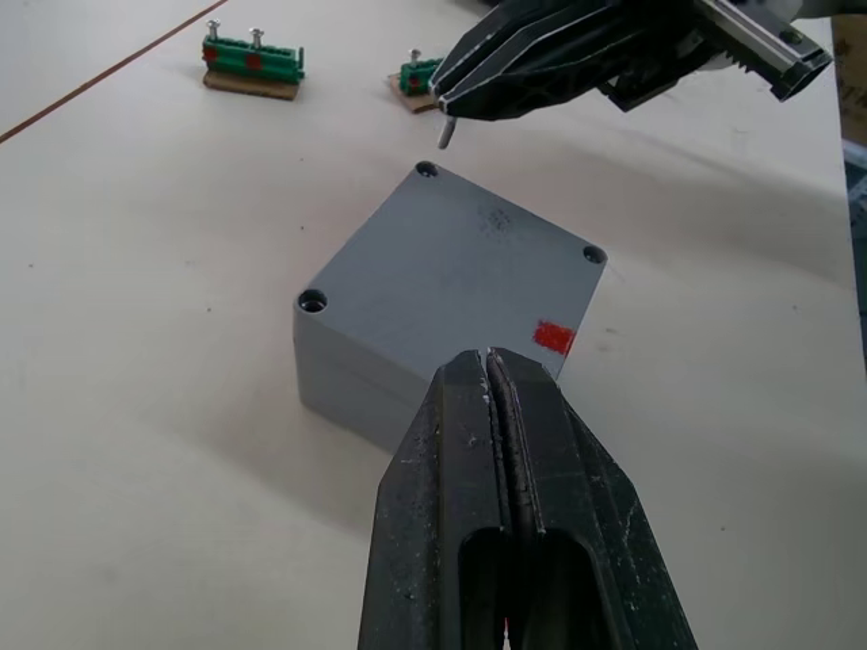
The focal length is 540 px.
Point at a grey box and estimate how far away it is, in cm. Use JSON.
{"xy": [453, 270], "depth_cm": 16.0}
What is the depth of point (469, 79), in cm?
14.9
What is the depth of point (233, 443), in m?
0.175
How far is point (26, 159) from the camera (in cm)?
22.4
